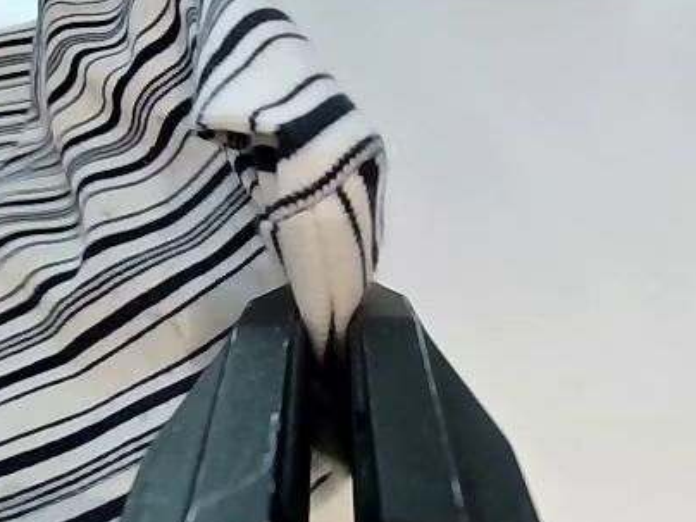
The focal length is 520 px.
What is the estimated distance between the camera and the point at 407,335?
0.224 feet

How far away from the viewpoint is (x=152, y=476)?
2.35 inches

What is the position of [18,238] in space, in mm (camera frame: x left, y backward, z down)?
(116, -182, -8)

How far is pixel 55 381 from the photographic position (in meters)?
0.157

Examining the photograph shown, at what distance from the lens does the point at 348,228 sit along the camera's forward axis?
0.071 m

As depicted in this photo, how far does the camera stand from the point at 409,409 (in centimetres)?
6.2

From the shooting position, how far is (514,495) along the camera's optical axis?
0.057 meters

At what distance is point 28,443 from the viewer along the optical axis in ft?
0.483

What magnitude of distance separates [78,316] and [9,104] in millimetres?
115

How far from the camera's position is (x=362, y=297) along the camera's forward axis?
0.244 feet

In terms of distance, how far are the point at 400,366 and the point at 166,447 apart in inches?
1.16

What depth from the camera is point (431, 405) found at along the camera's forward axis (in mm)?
63

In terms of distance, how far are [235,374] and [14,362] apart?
13.1 cm

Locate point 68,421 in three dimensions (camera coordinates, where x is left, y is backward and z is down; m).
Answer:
(0.081, -0.151, 0.047)

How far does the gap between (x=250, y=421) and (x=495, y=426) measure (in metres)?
0.029

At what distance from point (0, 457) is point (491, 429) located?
0.478ft

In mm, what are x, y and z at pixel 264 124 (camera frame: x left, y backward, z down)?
(11, -69, -18)
